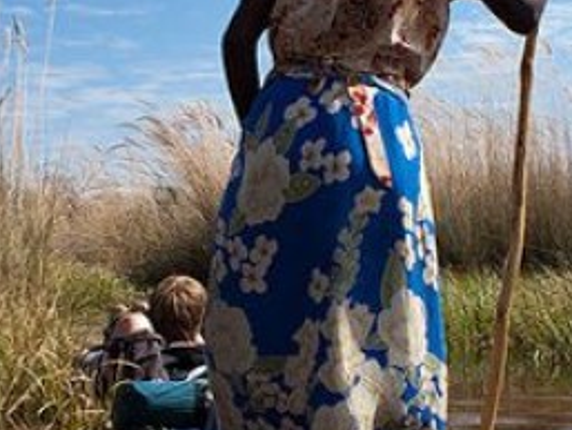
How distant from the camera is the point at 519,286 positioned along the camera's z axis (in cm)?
951

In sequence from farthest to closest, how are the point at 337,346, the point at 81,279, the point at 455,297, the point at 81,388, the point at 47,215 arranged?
the point at 81,279
the point at 455,297
the point at 47,215
the point at 81,388
the point at 337,346

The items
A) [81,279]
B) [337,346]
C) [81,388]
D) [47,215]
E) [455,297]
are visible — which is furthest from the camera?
[81,279]

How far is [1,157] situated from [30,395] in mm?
3219

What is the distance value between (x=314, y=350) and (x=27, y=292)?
4494 millimetres

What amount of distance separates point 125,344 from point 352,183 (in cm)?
199

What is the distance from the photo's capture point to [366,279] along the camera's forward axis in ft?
10.0

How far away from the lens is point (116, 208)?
1682 centimetres

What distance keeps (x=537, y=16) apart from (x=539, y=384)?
4.13 m

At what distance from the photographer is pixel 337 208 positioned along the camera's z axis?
3.05m

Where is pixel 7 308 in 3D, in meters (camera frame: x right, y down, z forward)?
(-1.25, 0.42, 6.54)

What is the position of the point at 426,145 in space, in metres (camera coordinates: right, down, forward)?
(1.28, -0.63, 12.93)

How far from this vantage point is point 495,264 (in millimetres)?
11766

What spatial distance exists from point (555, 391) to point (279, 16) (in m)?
4.07

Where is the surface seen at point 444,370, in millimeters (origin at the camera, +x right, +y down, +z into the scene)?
(364, 359, 3266)

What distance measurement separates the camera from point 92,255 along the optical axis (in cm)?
1672

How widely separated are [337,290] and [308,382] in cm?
22

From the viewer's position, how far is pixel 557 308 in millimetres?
8422

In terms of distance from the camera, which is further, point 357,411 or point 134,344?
point 134,344

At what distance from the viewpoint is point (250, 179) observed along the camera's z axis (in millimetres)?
3176

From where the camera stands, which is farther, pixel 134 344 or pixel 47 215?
pixel 47 215

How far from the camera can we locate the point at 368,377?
309cm

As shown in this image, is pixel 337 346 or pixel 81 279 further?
pixel 81 279
